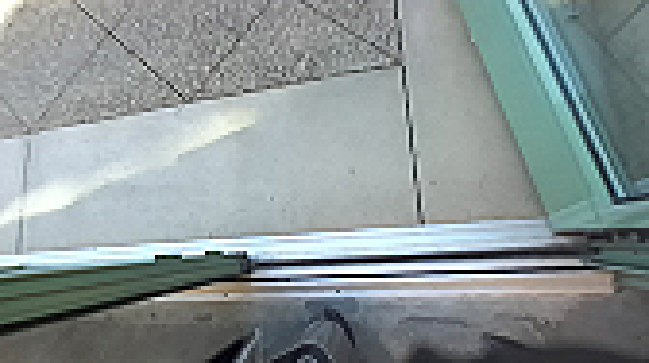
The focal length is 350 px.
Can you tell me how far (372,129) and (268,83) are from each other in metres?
0.391

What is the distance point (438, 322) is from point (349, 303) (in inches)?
10.47

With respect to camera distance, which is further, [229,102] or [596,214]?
[229,102]

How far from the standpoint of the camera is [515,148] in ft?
3.334

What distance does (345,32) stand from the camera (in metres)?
1.106

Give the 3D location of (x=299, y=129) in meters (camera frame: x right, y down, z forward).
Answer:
(-0.075, -0.161, 1.078)

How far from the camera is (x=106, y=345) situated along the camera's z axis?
1.326 metres

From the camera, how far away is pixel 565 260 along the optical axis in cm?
90.2

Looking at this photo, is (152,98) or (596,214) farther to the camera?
(152,98)

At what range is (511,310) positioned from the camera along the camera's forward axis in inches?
38.06

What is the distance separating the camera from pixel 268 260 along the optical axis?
1.137 m

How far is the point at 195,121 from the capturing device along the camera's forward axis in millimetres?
1208

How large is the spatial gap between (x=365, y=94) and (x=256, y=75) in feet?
1.251

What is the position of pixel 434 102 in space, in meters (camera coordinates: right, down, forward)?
(0.317, -0.227, 1.001)

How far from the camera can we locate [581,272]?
893 millimetres

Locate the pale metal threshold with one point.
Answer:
(407,249)

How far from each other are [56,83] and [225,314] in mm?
1171

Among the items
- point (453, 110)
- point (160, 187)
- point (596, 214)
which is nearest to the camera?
point (596, 214)
